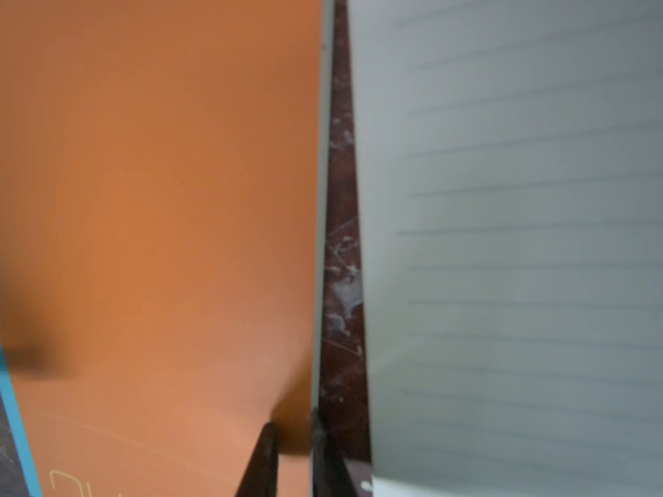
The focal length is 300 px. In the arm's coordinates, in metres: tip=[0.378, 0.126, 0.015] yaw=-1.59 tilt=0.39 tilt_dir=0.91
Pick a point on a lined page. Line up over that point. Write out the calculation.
Lined page: pixel (545, 117)
Going straight down, the gripper lands at: (296, 437)
Gap right in the image ≈ 0.051 m
Gap up in the image ≈ 0.084 m
Image right, in the arm's axes = (cos(yaw), sin(yaw)) = (cos(-1.59), sin(-1.59)) = (-0.019, -1.000)
Image up, in the arm's axes = (-sin(yaw), cos(yaw)) = (1.000, -0.019)
Move = gap right × image right + gap up × image up = 0.051 × (-0.019, -1.000) + 0.084 × (1.000, -0.019) = (0.083, -0.053) m
New position = tip + move = (0.378, 0.126) + (0.083, -0.053) = (0.461, 0.073) m
Distance to move = √(0.083² + (-0.053)²) = 0.098 m
Already lined up (within 0.02 m)? 0.098 ≥ 0.02, so no
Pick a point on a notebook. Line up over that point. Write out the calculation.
Notebook: pixel (125, 126)
Going straight down, the gripper lands at: (296, 437)
Gap right in the image ≈ -0.050 m
Gap up in the image ≈ 0.087 m
Image right, in the arm's axes = (cos(yaw), sin(yaw)) = (cos(-1.59), sin(-1.59)) = (-0.019, -1.000)
Image up, in the arm's axes = (-sin(yaw), cos(yaw)) = (1.000, -0.019)
Move = gap right × image right + gap up × image up = -0.050 × (-0.019, -1.000) + 0.087 × (1.000, -0.019) = (0.088, 0.048) m
New position = tip + move = (0.378, 0.126) + (0.088, 0.048) = (0.466, 0.174) m
Distance to move = √(0.088² + 0.048²) = 0.100 m
Already lined up (within 0.02 m)? 0.100 ≥ 0.02, so no
